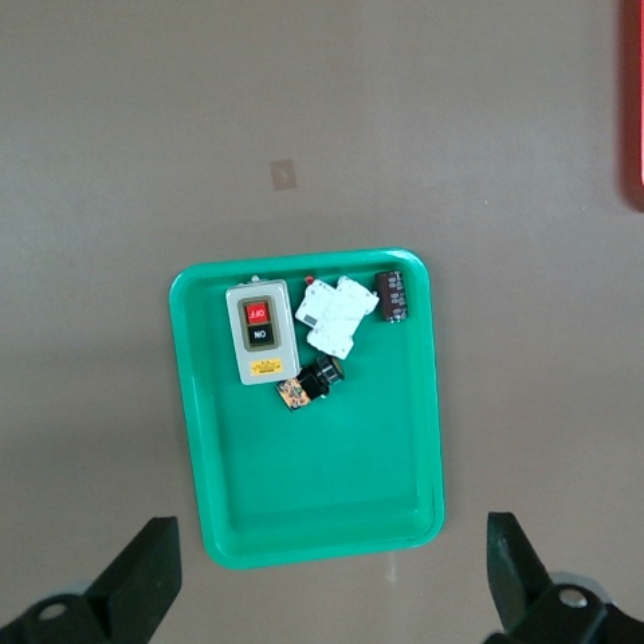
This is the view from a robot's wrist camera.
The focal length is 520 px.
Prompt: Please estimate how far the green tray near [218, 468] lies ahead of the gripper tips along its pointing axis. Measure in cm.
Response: 38.8 centimeters

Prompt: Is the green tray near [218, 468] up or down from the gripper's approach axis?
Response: Down

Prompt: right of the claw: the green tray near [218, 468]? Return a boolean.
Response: False

